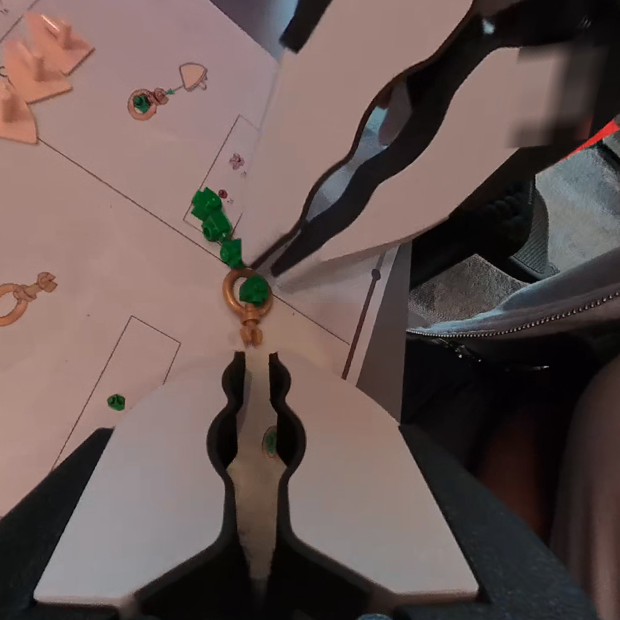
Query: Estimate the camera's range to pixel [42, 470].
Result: 10.4 cm or so.
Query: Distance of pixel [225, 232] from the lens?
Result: Estimated at 15.6 cm.
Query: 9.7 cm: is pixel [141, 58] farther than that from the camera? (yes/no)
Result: yes
